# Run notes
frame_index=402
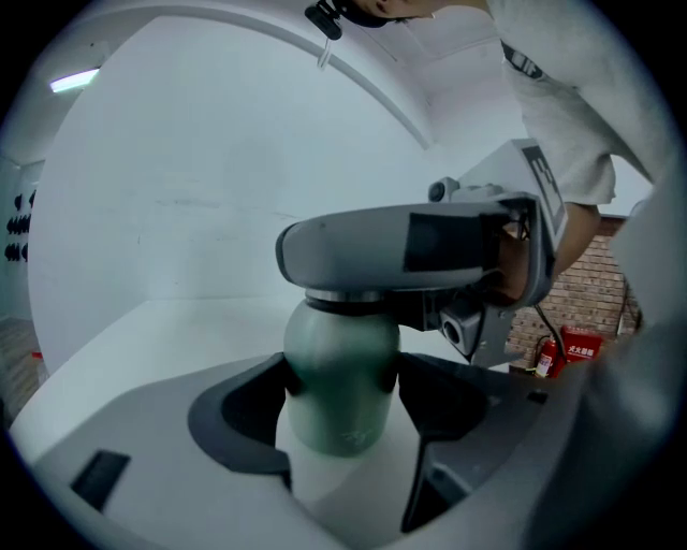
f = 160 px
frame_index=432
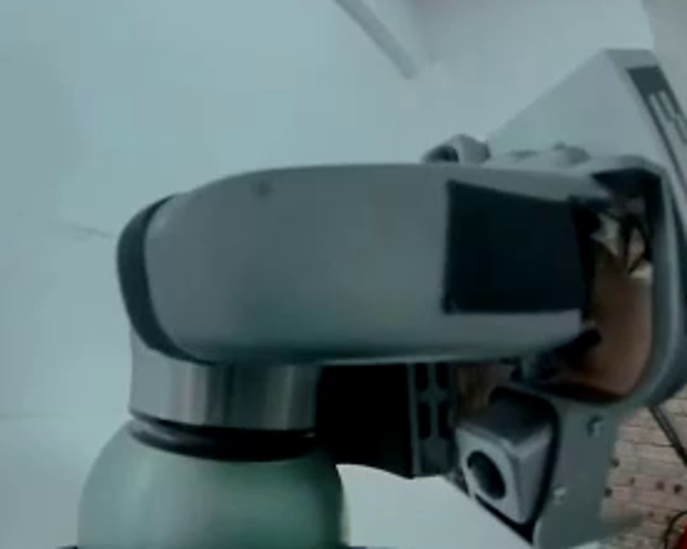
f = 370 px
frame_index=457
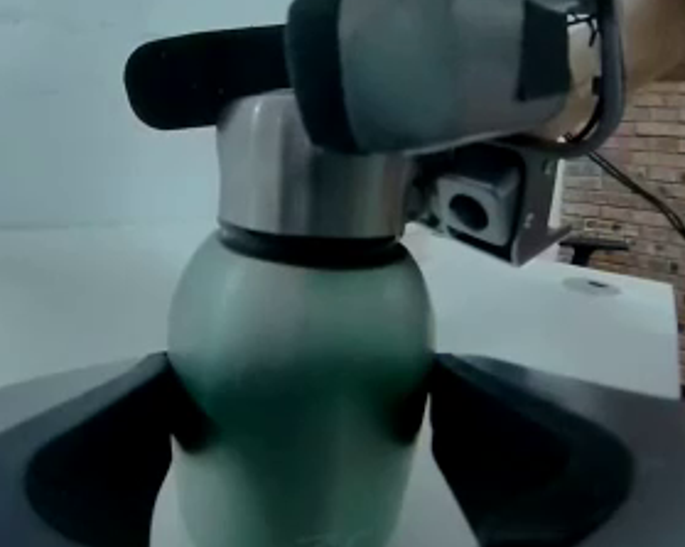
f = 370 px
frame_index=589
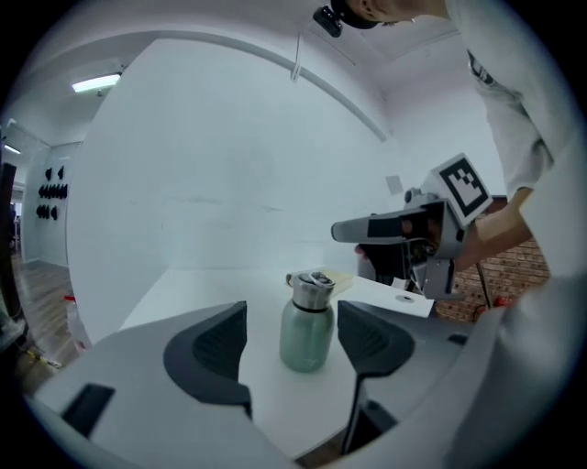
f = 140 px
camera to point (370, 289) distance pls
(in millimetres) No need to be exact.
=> 470 millimeters
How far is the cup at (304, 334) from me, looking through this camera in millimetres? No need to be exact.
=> 145 millimeters
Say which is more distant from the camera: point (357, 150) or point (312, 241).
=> Point (357, 150)
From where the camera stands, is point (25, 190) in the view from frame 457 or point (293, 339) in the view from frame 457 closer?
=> Point (293, 339) in the view from frame 457
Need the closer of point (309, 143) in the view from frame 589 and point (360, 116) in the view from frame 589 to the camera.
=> Point (309, 143) in the view from frame 589
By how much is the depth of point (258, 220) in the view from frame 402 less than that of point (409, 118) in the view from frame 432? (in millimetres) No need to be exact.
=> 1239 millimeters
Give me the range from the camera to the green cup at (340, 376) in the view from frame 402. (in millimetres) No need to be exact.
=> 83 millimeters
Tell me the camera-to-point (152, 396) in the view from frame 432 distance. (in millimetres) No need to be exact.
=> 80 millimeters
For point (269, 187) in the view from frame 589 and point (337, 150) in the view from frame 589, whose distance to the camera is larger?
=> Point (337, 150) in the view from frame 589
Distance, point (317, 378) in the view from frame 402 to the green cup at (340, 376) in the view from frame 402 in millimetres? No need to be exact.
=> 14 millimeters
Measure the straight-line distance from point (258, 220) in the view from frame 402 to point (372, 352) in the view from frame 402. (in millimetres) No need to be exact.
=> 543 millimeters
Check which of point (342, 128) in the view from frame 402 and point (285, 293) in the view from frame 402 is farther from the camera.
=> Point (342, 128) in the view from frame 402
